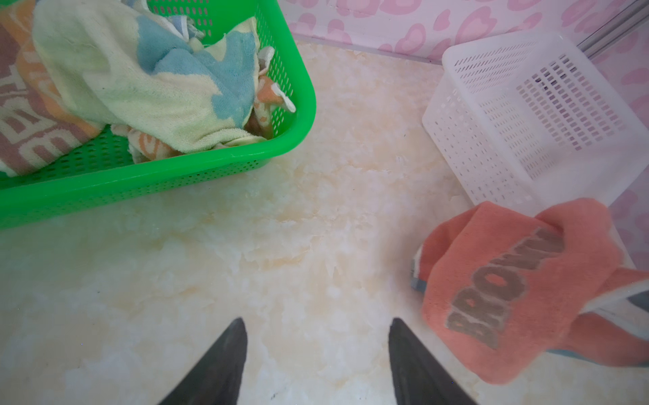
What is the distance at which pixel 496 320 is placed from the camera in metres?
0.195

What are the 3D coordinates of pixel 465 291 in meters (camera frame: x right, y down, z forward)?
(0.139, 0.078, 0.212)

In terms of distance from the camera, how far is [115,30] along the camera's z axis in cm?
18.1

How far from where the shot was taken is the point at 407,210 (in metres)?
0.334

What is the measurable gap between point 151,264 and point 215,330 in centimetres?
9.1

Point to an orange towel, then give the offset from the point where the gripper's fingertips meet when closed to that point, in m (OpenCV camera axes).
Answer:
(266, 99), offset (-0.050, -0.148, 0.136)

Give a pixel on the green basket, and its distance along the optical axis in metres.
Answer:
[158,178], 0.174 metres

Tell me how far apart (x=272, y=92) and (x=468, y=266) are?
0.806 feet

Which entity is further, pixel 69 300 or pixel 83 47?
pixel 69 300

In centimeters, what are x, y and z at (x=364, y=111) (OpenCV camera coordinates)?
(8.0, -14.1, 37.7)

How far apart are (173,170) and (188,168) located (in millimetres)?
10

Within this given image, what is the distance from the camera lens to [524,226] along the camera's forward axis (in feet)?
0.659

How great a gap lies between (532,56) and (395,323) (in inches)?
23.97

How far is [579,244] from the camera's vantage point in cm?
16.9

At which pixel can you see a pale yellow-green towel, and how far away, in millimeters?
[116,80], 168 millimeters

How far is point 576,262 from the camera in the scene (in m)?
0.166

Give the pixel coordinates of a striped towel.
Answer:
[28, 123]

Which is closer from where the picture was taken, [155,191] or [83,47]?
[83,47]

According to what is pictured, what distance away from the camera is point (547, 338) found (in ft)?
0.555

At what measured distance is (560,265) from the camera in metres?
0.172

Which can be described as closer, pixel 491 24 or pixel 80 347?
pixel 80 347
